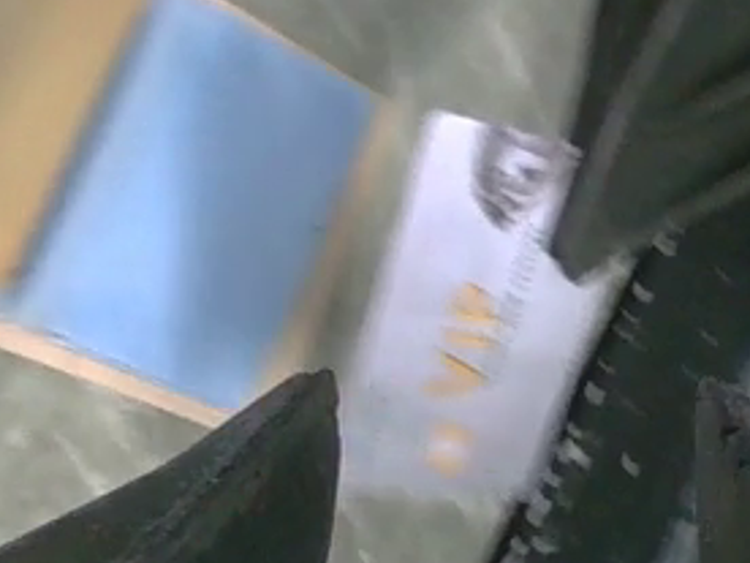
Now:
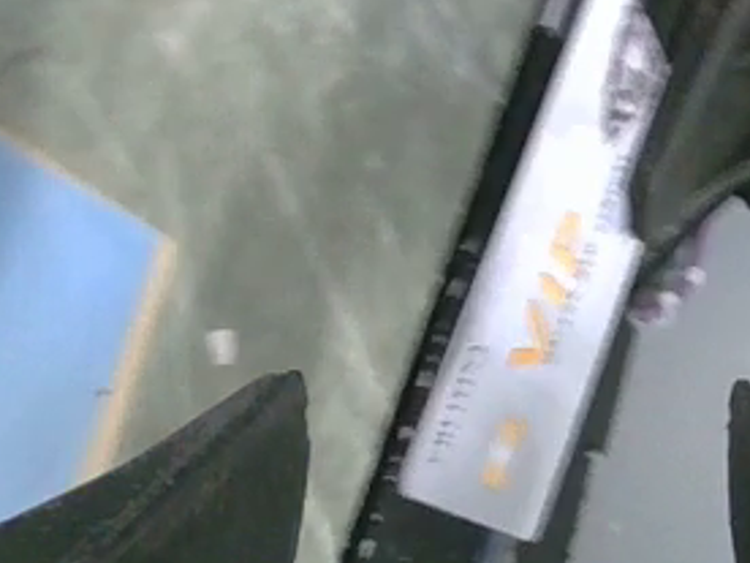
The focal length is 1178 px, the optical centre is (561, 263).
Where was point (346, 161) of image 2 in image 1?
[581, 37]
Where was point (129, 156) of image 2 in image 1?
[360, 31]
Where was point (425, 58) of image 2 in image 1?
out of view
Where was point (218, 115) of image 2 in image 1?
out of view
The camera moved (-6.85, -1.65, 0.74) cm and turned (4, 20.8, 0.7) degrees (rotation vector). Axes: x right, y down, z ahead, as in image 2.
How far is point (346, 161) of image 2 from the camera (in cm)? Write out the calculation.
Same point in image 1: (581, 37)
Lens distortion: small
Without the rotation = (581, 37) rotated by (-4, -20.8, -0.7) degrees = (136, 113)
Shift in x = 136 - 346 = -210 px
Pixels from centre = 136 - 561 = -425 px
Depth = (focal length * move right - pixels from centre * move ahead) / shift = (1178 * (-6.85) - (-425) * 0.74) / (-210) = (-8069.3 - (-314.5)) / (-210) = -7754.8 / (-210) = 36.9 cm
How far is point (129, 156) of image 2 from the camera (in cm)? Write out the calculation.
Same point in image 1: (360, 31)
Lens distortion: small
Without the rotation = (360, 31) rotated by (-4, -20.8, -0.7) degrees = (-130, 95)
Shift in x = -130 - 129 = -259 px
Pixels from centre = -130 - 561 = -691 px
Depth = (focal length * move right - pixels from centre * move ahead) / shift = (1178 * (-6.85) - (-691) * 0.74) / (-259) = (-8069.3 - (-511.34)) / (-259) = -7557.96 / (-259) = 29.2 cm
